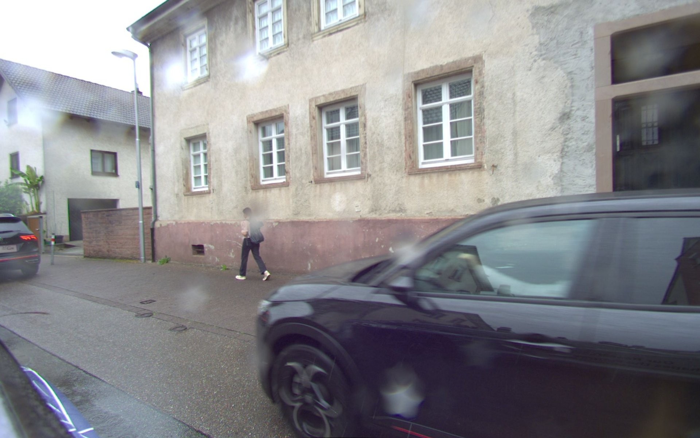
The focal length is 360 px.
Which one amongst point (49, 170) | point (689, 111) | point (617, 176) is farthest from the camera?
point (49, 170)

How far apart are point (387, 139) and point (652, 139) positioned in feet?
14.2

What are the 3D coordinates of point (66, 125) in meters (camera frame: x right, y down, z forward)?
(-13.98, -4.49, 18.25)

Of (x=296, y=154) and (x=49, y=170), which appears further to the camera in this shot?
(x=49, y=170)

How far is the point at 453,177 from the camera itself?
19.4 ft

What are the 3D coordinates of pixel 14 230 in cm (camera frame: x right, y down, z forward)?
(-774, 28, 853)

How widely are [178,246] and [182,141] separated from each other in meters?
2.92

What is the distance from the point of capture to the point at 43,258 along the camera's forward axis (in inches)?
356

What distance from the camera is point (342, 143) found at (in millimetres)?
7938

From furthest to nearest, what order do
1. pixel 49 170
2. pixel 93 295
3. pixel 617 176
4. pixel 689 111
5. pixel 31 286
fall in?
1. pixel 49 170
2. pixel 31 286
3. pixel 93 295
4. pixel 689 111
5. pixel 617 176

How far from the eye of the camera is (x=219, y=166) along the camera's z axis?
30.6 feet

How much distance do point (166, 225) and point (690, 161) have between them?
1189cm

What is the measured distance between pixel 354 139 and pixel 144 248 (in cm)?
798

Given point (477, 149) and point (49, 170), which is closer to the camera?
point (477, 149)

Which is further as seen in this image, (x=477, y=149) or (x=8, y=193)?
(x=8, y=193)

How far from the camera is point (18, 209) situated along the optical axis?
18.4 meters

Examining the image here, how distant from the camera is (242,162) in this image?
882cm

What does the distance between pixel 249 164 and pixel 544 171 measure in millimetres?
6261

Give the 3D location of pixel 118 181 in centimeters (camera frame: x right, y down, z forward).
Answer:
(-1263, -199, 2033)

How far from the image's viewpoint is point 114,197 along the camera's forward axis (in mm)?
20140

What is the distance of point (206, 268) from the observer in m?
9.73

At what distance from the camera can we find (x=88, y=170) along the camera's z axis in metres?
19.0

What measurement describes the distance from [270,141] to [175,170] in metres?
3.29
